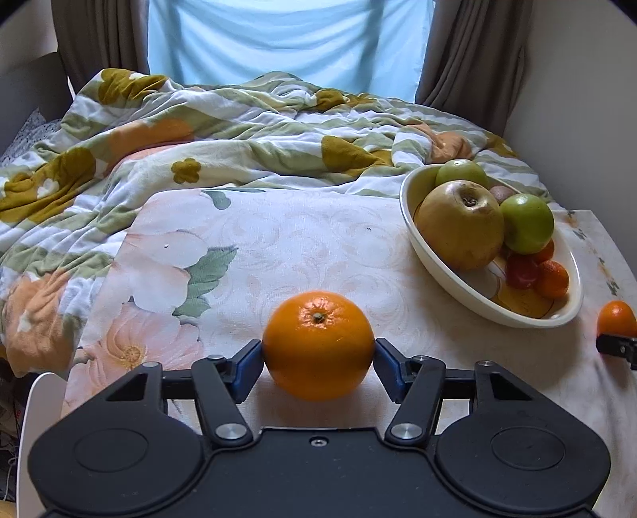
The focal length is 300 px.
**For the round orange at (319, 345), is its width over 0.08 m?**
No

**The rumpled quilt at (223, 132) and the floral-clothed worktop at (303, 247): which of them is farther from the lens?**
The farther one is the rumpled quilt.

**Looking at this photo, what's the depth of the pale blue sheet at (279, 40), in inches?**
The pale blue sheet at (279, 40) sits about 39.7 in away.

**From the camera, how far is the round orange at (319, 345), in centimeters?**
I'd say 12.4 cm.

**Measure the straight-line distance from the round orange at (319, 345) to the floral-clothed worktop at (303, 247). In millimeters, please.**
Approximately 118 mm.

